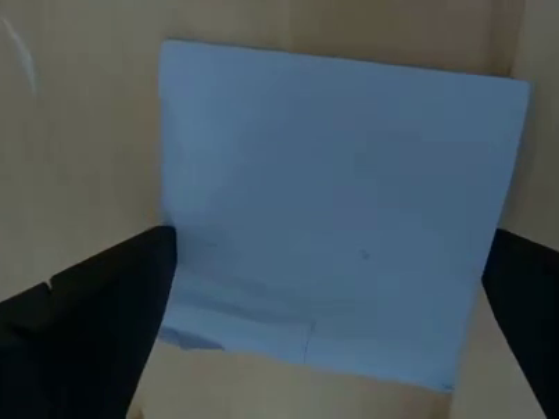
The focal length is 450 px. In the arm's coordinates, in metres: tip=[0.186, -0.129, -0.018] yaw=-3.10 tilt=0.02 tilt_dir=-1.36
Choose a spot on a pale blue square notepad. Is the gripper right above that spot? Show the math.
Pale blue square notepad: at (339, 157)
Spot straight below the gripper: (333, 251)
Gap right in the picture ≈ 0.000 m
Gap up in the picture ≈ 0.027 m
Picture right, in the arm's axes = (cos(yaw), sin(yaw)) = (cos(-3.10), sin(-3.10)) = (-0.999, -0.042)
Picture up, in the arm's axes = (-sin(yaw), cos(yaw)) = (0.042, -0.999)
Move = gap right × picture right + gap up × picture up = 0.000 × (-0.999, -0.042) + 0.027 × (0.042, -0.999) = (0.001, -0.027) m
Goal = tip + move = (0.186, -0.129) + (0.001, -0.027) = (0.187, -0.156) m
Length of the move = √(0.001² + (-0.027)²) = 0.027 m
Lined up (within 0.02 m)? 0.027 ≥ 0.02, so no
